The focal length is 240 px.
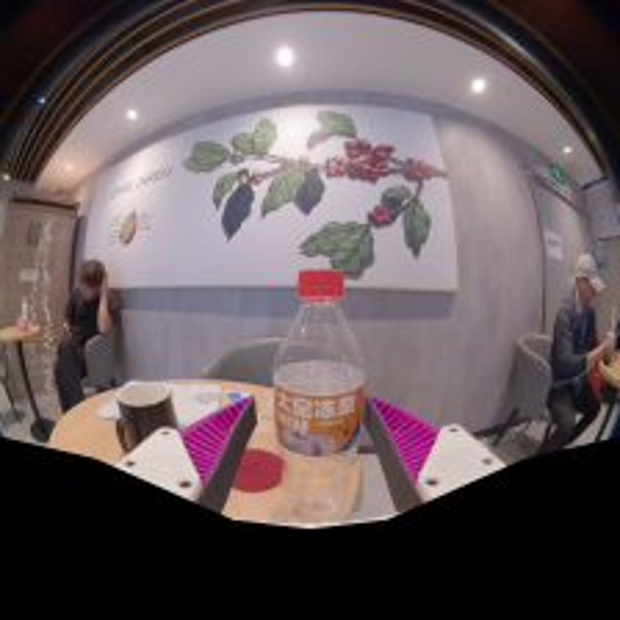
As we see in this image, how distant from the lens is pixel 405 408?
4.234 ft

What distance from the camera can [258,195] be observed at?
1219mm

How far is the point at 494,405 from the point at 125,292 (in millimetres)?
2854

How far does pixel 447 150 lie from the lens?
1.09 metres

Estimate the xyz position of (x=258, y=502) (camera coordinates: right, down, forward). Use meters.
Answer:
(-0.057, 0.214, 0.198)

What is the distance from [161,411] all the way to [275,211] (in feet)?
3.85

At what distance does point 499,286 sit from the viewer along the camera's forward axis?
115.9cm

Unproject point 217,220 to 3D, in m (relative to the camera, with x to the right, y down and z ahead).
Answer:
(-0.536, -0.514, 1.261)

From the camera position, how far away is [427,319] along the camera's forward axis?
122.5cm

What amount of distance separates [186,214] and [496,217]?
1.97m

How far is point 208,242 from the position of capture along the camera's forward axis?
128.0 centimetres

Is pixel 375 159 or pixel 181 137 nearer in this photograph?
pixel 375 159

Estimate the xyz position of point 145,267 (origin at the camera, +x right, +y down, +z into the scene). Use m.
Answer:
(-1.131, -0.288, 1.361)

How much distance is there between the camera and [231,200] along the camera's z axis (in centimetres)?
124.0

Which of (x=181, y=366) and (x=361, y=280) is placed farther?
(x=181, y=366)

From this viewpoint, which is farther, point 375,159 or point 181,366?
point 181,366

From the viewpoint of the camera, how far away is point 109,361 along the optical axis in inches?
53.17

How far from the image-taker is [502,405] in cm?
122.8

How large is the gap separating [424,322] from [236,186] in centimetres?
131.1

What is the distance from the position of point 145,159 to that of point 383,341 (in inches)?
87.77

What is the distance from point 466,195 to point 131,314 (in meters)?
2.44
